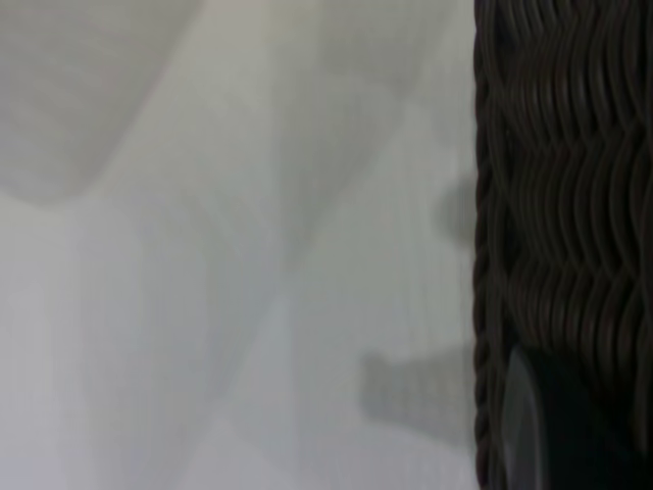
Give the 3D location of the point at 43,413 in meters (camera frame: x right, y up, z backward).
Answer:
(-0.139, -0.078, -0.304)

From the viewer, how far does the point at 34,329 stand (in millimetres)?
305

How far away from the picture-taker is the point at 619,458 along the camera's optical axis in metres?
0.089

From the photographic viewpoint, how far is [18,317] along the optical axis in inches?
12.08

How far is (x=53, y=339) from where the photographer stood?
30.1cm

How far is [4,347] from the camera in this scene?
310mm

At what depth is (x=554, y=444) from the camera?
0.092 metres

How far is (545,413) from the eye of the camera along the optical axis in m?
0.100

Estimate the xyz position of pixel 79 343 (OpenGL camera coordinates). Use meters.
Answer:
(-0.119, -0.043, -0.294)

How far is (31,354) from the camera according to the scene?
30.6cm

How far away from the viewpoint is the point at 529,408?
10.7 cm

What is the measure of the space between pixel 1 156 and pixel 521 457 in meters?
0.287

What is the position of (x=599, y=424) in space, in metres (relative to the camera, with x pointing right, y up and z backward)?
(0.041, -0.027, -0.098)
